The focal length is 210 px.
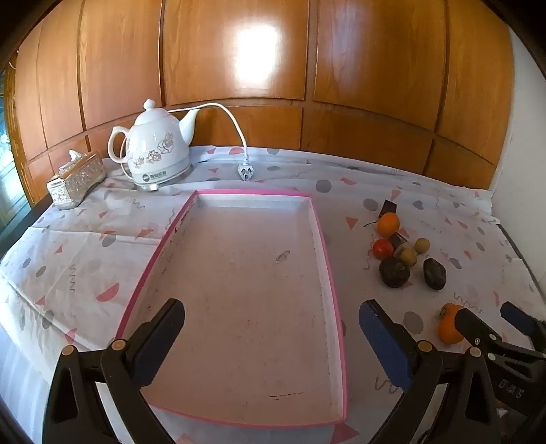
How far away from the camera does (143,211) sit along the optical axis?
1.057 feet

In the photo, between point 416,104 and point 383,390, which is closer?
point 383,390

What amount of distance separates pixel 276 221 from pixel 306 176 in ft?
0.597

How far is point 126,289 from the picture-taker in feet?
0.668

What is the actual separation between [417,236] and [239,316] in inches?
12.93

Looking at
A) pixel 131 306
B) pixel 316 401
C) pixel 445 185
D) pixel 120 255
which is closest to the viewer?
pixel 316 401

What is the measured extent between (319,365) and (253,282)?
0.361 feet

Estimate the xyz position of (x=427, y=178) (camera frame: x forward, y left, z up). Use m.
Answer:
(0.481, -0.468, 0.179)

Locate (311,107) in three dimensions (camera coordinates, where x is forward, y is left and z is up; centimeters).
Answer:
(43.5, -9.9, 32.0)

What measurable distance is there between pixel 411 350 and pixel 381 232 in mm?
274

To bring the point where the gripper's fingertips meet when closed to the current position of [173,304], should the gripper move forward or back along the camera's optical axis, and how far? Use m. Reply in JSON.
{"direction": "back", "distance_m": 0.037}

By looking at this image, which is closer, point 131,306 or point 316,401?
point 316,401

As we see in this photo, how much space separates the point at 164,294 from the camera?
0.200 m

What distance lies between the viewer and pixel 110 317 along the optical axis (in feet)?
0.559

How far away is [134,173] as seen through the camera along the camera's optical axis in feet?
1.216

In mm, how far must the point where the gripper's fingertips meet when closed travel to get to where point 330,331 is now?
80

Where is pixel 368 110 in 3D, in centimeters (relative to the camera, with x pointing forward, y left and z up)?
(41.3, -24.3, 31.9)

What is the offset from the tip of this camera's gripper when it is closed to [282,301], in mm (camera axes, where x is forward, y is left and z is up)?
(72, -12, -28)

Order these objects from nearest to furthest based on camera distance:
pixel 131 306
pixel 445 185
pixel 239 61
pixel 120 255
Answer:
pixel 131 306 < pixel 120 255 < pixel 239 61 < pixel 445 185

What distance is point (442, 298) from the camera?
0.677ft

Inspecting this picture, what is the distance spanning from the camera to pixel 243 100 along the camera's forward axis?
43.4 centimetres

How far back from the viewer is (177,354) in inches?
6.00

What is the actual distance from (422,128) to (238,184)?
525 millimetres

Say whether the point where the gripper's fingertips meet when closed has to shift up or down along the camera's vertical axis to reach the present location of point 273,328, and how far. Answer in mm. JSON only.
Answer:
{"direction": "down", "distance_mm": 48}

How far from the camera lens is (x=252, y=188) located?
14.06 inches

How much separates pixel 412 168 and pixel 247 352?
626 millimetres

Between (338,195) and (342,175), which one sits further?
(342,175)
